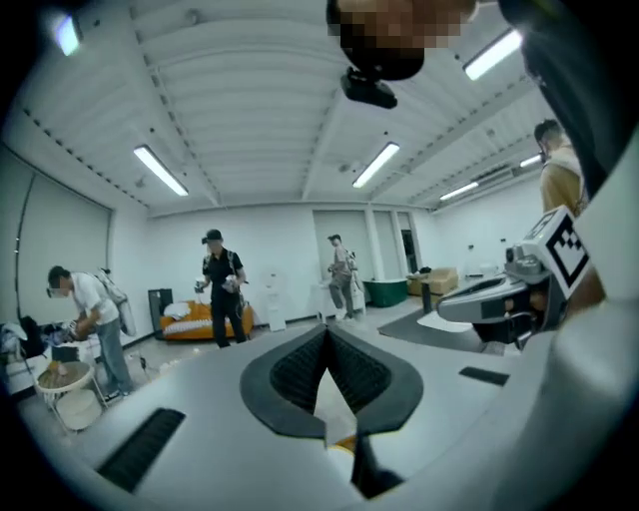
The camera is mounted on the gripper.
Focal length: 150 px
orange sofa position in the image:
x=196, y=318
